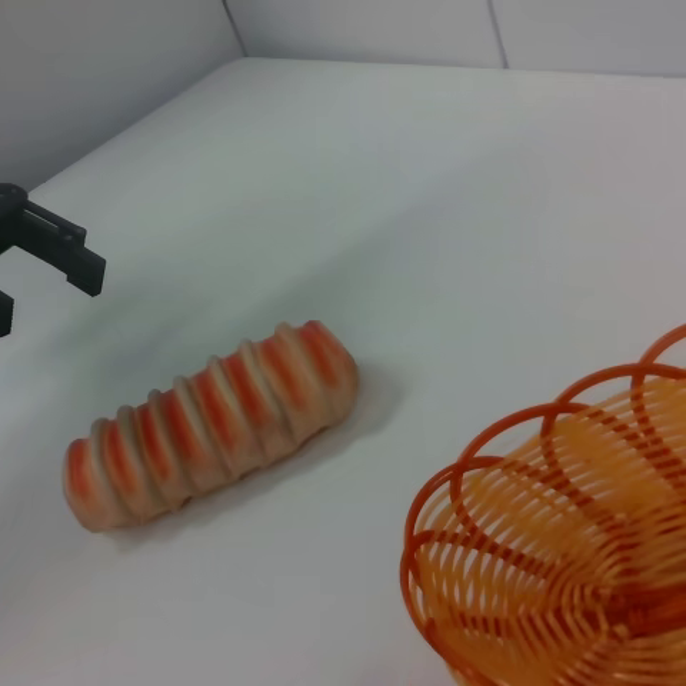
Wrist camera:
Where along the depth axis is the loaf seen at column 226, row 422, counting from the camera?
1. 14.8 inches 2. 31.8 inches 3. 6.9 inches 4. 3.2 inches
1.
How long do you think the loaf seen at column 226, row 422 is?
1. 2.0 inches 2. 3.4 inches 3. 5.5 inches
3.
